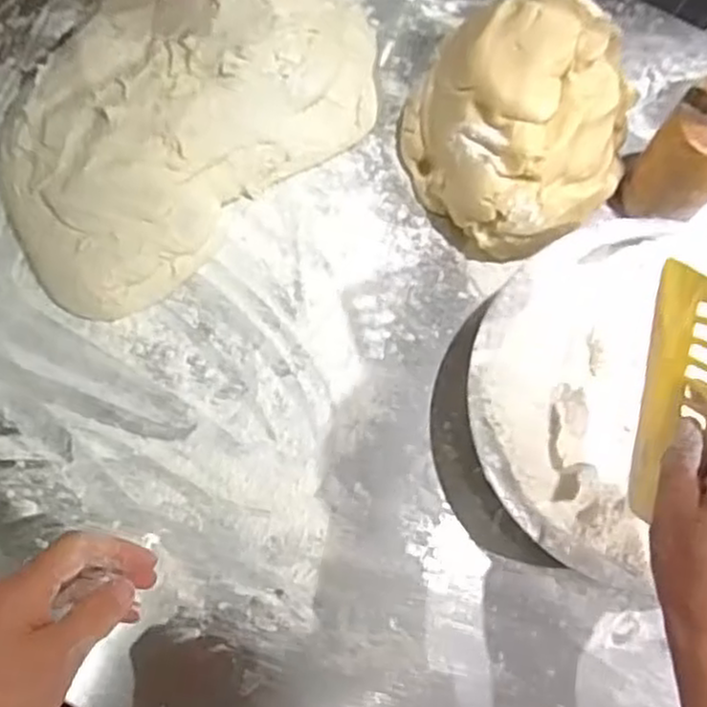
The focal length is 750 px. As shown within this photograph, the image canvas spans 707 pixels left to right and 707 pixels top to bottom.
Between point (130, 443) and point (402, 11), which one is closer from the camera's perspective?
point (130, 443)

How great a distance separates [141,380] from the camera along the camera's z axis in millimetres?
638

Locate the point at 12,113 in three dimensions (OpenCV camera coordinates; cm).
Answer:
(-30.1, -20.6, 70.1)

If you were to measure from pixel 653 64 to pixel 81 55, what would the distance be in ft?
1.699

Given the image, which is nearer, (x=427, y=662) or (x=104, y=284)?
(x=427, y=662)

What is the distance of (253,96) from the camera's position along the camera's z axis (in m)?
0.666

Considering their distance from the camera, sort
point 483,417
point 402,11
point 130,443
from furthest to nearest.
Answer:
point 402,11 > point 130,443 > point 483,417

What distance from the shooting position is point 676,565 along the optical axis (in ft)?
1.213

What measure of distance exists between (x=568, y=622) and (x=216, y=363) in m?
0.363

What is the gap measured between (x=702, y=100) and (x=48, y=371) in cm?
55.4

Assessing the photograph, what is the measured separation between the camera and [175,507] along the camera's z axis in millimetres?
603

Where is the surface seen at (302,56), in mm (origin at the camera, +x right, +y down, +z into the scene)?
(-44, -245, 683)

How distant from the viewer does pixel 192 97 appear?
0.658m

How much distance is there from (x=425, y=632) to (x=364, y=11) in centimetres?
56.6

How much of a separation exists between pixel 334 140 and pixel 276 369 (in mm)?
211

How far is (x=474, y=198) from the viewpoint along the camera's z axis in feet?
2.080

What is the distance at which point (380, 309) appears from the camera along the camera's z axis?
0.666 meters

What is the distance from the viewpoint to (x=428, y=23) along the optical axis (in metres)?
0.752

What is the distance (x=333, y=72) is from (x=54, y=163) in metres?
0.248

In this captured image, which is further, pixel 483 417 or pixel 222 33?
pixel 222 33

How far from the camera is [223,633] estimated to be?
1.885 feet

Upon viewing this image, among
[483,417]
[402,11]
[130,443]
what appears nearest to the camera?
[483,417]

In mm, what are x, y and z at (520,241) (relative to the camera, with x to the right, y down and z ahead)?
(139, -88, 649)
